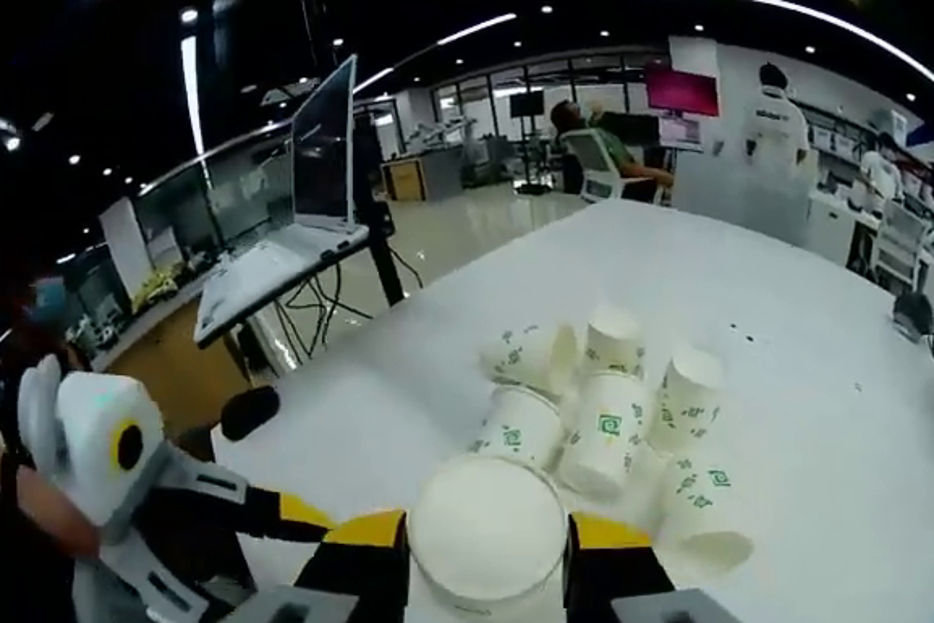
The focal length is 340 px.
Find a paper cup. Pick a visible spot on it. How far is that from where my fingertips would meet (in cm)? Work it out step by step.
Where the fingertips would meet: at (513, 487), depth ≈ 12.8 cm
Paper cup: at (523, 429), depth ≈ 24.3 cm
Ahead = object depth - fingertip depth = 24.3 - 12.8 = 11.5 cm
Right of the fingertips ≈ 1.7 cm
Down from the fingertips ≈ 0.3 cm
Distance = sqrt(ahead^2 + right^2 + down^2) = sqrt(11.5^2 + 1.7^2 + 0.3^2) = 11.6 cm
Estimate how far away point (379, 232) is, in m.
0.550
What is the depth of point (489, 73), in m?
4.373
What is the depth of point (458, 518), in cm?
9.6
